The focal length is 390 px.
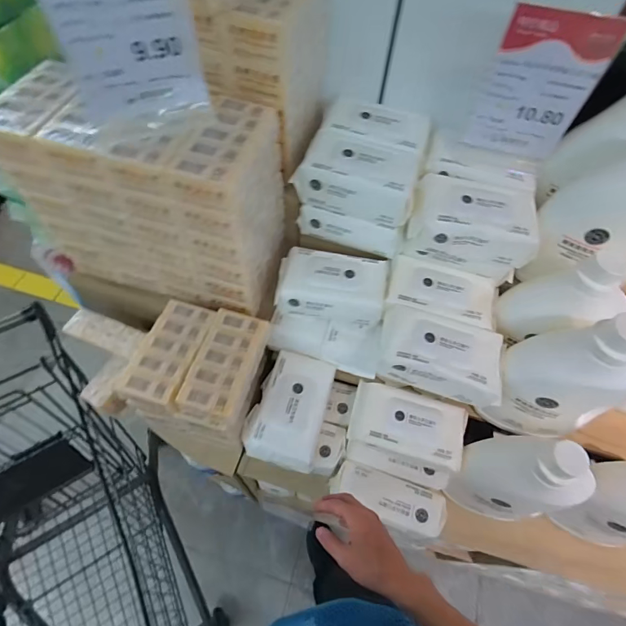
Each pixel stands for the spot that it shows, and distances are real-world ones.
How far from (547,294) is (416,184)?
0.911 feet

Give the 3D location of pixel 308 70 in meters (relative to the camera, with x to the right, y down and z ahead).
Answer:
(-0.007, -0.388, 0.613)

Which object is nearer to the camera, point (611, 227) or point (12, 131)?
point (12, 131)

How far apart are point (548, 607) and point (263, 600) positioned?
1096 millimetres

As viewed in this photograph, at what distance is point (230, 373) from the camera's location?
609mm

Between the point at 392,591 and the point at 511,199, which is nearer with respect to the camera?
the point at 392,591

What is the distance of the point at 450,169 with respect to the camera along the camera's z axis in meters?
0.643

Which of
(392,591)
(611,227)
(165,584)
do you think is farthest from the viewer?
(165,584)

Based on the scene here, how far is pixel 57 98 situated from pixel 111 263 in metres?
0.267

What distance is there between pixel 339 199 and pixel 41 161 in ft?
1.377

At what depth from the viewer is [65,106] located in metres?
0.534

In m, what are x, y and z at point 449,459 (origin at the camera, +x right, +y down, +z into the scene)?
(0.228, 0.244, 0.645)

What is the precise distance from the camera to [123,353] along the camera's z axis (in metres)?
0.732

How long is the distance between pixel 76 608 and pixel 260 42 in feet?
4.004

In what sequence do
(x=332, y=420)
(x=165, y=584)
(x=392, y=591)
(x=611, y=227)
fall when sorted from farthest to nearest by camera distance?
(x=165, y=584), (x=332, y=420), (x=611, y=227), (x=392, y=591)

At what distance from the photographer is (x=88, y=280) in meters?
0.781

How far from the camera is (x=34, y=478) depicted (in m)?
0.904

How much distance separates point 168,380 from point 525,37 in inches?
26.99

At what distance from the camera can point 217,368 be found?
0.611 metres

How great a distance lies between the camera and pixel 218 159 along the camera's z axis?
0.484 meters

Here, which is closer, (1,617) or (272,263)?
(272,263)

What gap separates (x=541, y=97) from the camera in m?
0.546

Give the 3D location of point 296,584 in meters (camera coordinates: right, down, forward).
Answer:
(-0.054, 0.926, 1.349)
